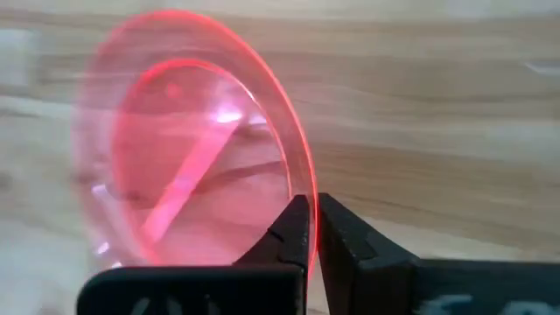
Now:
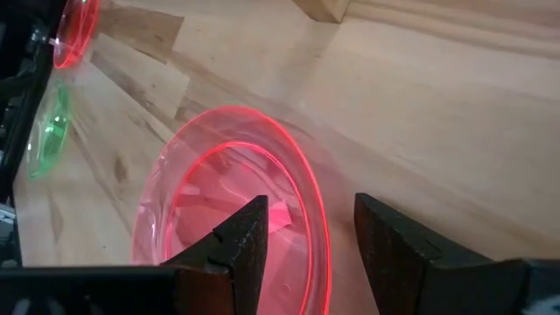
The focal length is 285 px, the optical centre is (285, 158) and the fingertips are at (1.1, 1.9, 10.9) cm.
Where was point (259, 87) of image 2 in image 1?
[125, 7]
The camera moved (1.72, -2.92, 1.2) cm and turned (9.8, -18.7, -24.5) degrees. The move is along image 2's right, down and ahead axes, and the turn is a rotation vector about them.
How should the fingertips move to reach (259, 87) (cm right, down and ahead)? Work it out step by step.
In image 1: (125, 7)
Lens distortion: small
With the camera's turn undone = (125, 7) rotated by (-9.8, 18.7, 24.5) degrees = (290, 47)
Shift in y = 47 - 87 = -40 px
Pixels from centre = 47 - 158 = -111 px
Depth = (focal length * move down - pixels from centre * move ahead) / shift = (285 * (-2.92) - (-111) * 1.2) / (-40) = (-832.2 - (-133.2)) / (-40) = -699 / (-40) = 17.5 cm
Right of the camera = (x - centre x) * depth / focal length = (259 - 285) * 17.5 / 285 = -1.6 cm
Down from the camera = (y - centre y) * depth / focal length = (87 - 158) * 17.5 / 285 = -4.4 cm
Offset = (right, down, depth) - fingertips = (-1.6, -4.4, 17.5) - (1.1, 1.9, 10.9) = (-2.7, -6.3, 6.6) cm
Is that point where the fingertips would close? no
